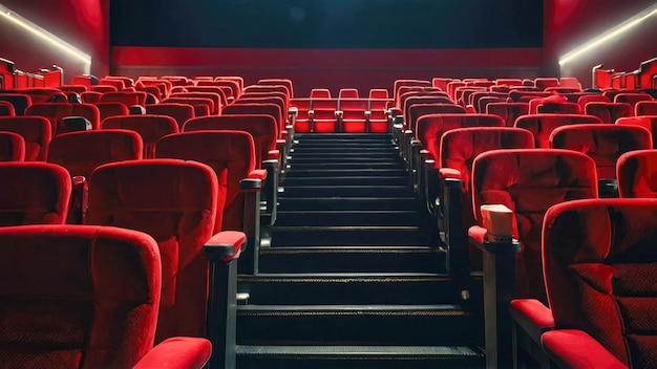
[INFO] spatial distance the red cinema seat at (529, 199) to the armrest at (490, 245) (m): 0.6
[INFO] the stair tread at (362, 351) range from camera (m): 3.8
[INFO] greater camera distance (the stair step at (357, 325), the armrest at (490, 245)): stair step
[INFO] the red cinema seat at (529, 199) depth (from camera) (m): 3.9
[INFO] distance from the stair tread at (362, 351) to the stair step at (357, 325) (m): 0.2
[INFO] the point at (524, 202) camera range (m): 3.9
